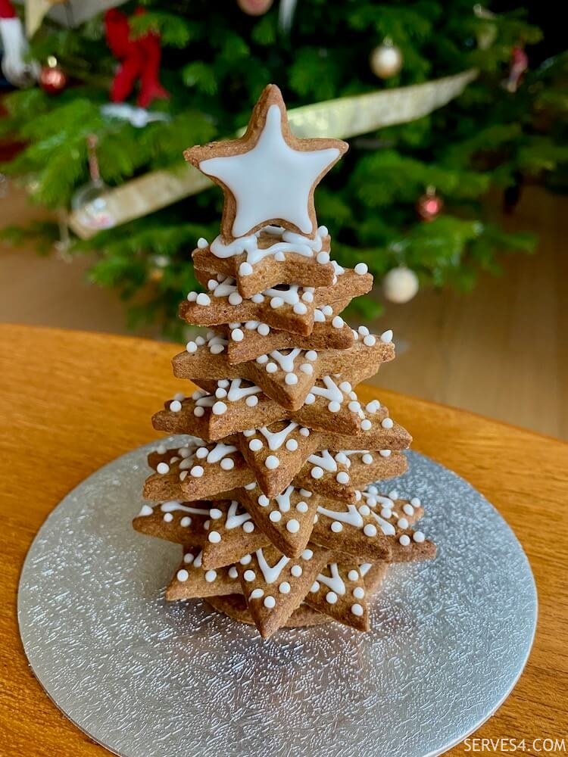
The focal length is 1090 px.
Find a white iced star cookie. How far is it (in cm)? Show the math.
Location: (267, 172)
Edge pixels: (231, 240), (279, 90)
Span in the image = √((279 - 231)² + (240 - 90)²) = 157 px
Real span ≈ 6.0 cm
Distance = focal length · real span / span in the image = 1090 · 6.0 / 157 = 41.7 cm
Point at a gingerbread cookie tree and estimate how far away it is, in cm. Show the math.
Location: (278, 406)
Edge pixels: (263, 92), (289, 622)
Span in the image = √((289 - 263)² + (622 - 92)²) = 531 px
Real span ≈ 21.5 cm
Distance = focal length · real span / span in the image = 1090 · 21.5 / 531 = 44.1 cm
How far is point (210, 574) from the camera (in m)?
0.461
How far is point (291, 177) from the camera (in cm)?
42.0
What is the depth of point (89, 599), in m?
0.469
